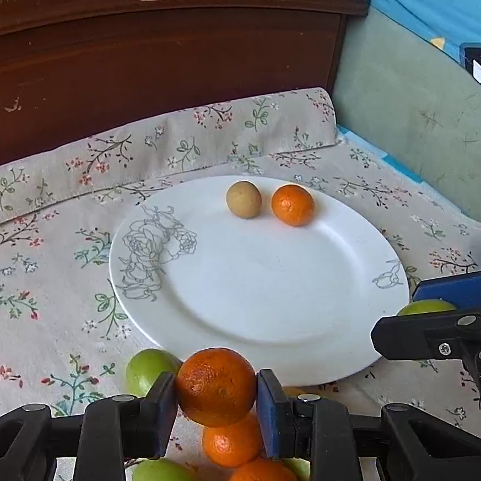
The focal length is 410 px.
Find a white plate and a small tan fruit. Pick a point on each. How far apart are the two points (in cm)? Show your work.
White plate: at (264, 298), depth ~ 26.0 cm
Small tan fruit: at (244, 198), depth ~ 30.4 cm
Offset in the image plane ~ 7.3 cm
Depth offset = 30.4 - 26.0 = 4.4 cm
Total distance = sqrt(offset in the image plane**2 + depth offset**2) = sqrt(7.3**2 + 4.4**2) = 8.5 cm
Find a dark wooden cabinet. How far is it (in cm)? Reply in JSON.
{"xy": [131, 65], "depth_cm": 32.0}
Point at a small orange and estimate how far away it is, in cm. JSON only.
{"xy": [292, 205], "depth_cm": 29.8}
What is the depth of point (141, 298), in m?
0.24
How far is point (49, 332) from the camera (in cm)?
23.3
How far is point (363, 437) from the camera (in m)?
0.09
